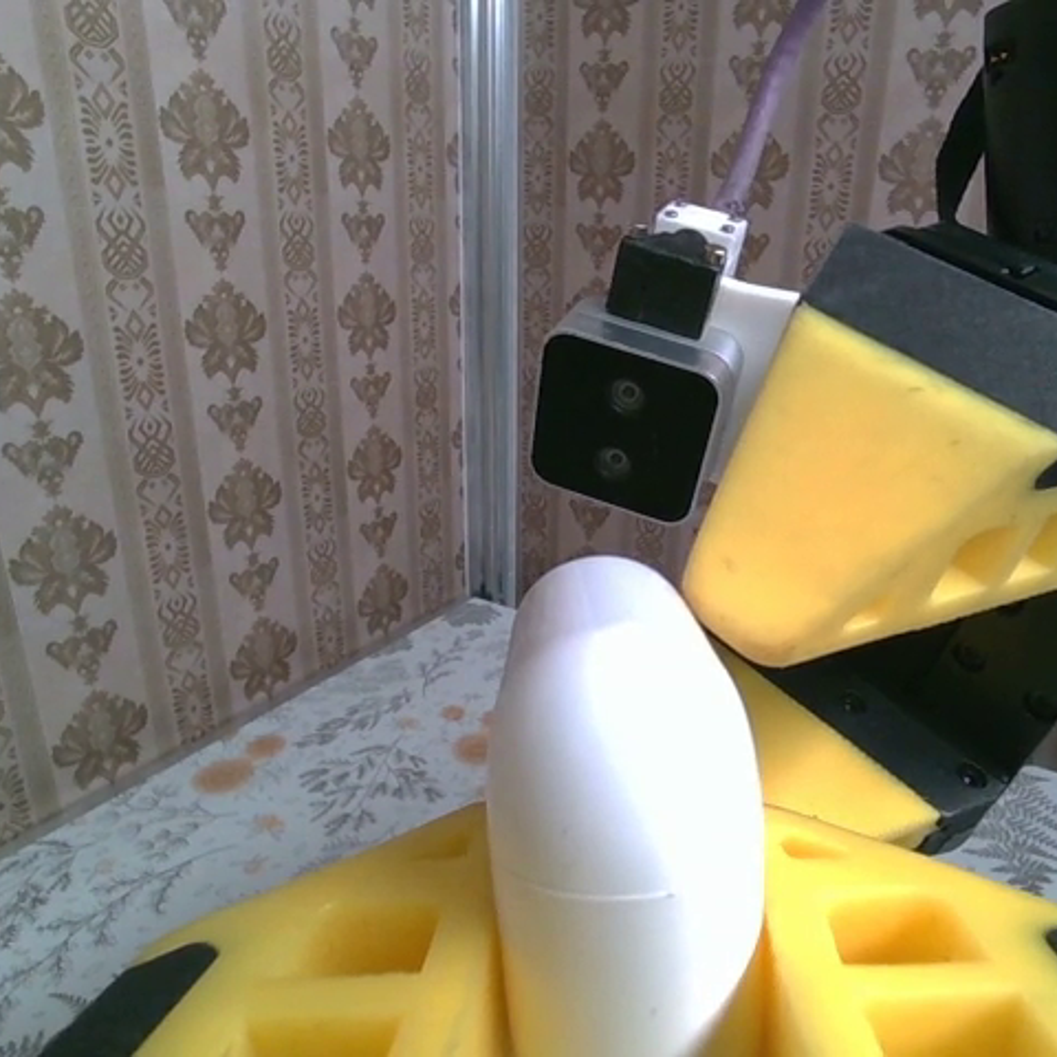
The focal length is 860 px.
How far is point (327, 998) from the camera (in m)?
0.055
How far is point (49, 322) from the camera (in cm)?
52.3
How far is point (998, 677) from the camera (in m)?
0.160
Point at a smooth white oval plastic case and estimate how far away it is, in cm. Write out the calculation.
Pixel: (622, 758)
Endpoints: (487, 807), (760, 807)
Span in the image = 760 - 487 = 273 px
True span ≈ 2.0 cm
Depth = focal length × true span / span in the image = 860 × 2.0 / 273 = 6.3 cm
